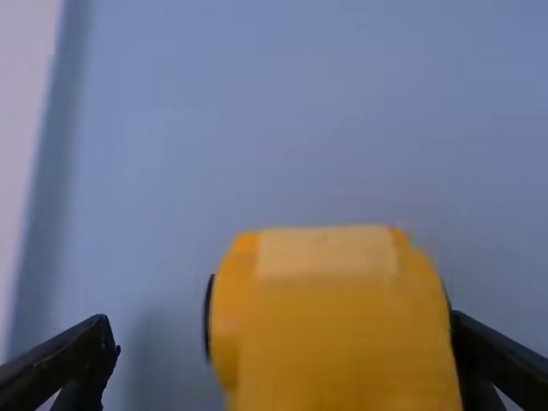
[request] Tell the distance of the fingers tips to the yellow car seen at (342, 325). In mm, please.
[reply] 32 mm
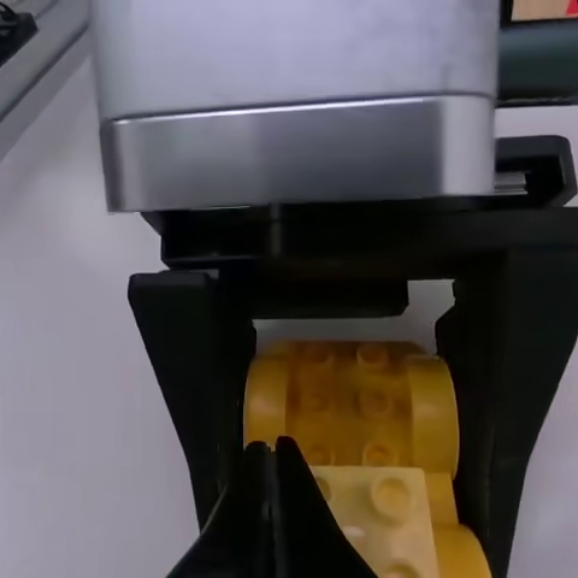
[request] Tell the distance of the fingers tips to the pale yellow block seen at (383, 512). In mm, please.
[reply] 23 mm
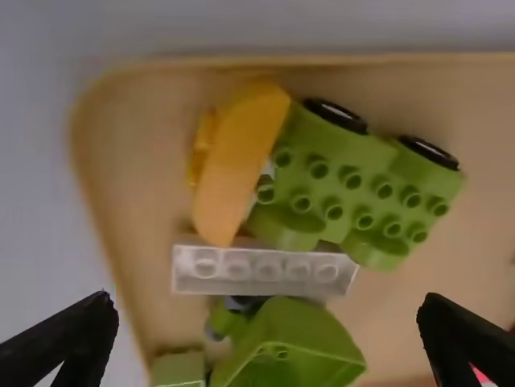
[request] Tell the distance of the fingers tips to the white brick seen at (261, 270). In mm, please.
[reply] 68 mm
